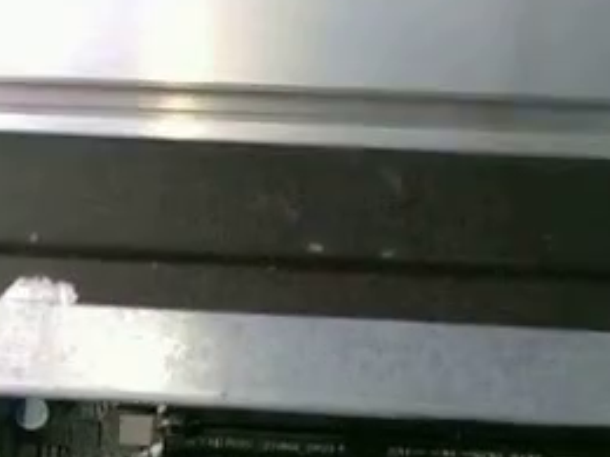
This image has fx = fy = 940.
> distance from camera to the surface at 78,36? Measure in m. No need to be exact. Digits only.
0.25
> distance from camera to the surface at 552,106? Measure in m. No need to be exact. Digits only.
0.24
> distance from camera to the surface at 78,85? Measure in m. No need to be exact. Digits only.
0.25
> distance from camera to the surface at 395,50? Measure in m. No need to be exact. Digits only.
0.24
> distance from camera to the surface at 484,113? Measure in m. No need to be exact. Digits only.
0.24
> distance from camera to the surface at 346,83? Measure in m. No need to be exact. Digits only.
0.24
